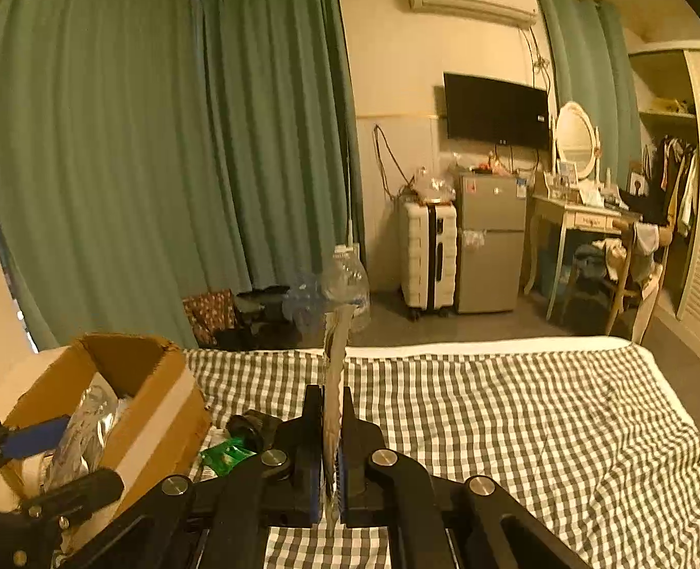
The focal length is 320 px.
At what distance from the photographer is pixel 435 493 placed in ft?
0.211

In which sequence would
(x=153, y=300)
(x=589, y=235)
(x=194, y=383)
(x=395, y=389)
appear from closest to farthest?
(x=194, y=383) → (x=395, y=389) → (x=153, y=300) → (x=589, y=235)

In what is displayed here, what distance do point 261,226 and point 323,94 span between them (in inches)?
37.88

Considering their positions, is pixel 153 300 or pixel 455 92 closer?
pixel 153 300

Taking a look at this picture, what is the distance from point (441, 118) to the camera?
5.526ft

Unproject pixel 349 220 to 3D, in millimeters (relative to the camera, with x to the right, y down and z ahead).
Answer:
(0, -403, 1993)

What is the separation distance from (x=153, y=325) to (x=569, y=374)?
1420 mm

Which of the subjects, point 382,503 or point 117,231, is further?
point 117,231

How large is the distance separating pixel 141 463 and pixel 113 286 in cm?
99.4

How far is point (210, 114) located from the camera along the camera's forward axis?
1.695m

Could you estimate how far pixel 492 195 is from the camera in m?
1.493

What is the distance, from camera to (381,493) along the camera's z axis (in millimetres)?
66

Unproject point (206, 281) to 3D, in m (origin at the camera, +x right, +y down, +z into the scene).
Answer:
(-0.863, -0.029, 1.786)

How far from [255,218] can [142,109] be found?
108.0cm

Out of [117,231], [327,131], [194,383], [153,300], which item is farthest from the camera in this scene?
[327,131]

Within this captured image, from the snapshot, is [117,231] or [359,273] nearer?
[117,231]

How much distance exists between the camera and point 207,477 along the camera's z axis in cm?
30.3

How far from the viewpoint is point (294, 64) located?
5.340 ft

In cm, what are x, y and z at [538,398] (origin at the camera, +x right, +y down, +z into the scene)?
(27.8, 15.7, 38.0)

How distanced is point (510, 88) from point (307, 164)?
4.566 feet

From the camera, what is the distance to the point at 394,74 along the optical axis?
1.607m

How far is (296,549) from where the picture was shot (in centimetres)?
23.4

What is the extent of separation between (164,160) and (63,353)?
52.08 inches
